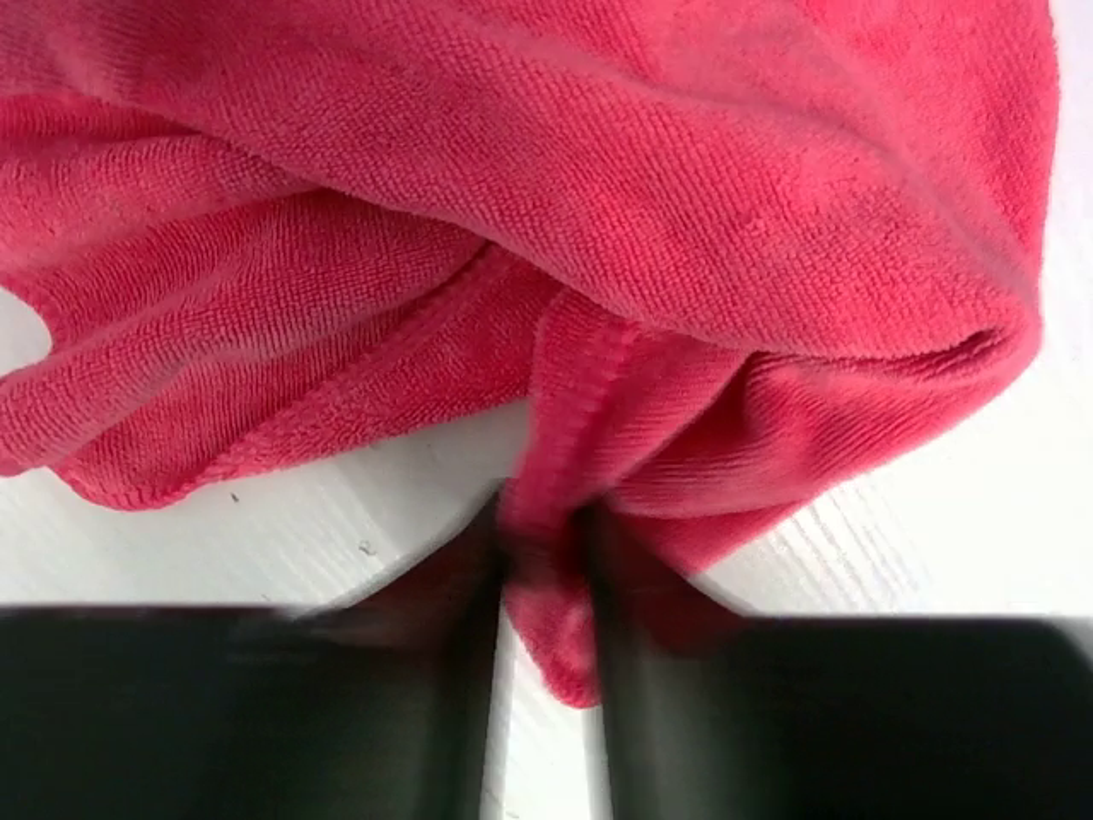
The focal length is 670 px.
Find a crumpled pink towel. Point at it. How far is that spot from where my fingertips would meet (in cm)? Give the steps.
Where the fingertips would meet: at (537, 483), depth ≈ 14.9 cm
Crumpled pink towel: at (514, 205), depth ≈ 10.5 cm
Ahead = object depth − fingertip depth = 10.5 − 14.9 = -4.4 cm
Right of the fingertips ≈ -0.3 cm
Down from the fingertips ≈ -4.8 cm
Straight-line distance = √(ahead² + right² + down²) = √((-4.4)² + (-0.3)² + (-4.8)²) = 6.5 cm
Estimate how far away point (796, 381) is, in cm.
12.5
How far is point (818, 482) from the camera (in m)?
0.137
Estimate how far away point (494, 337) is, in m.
0.137
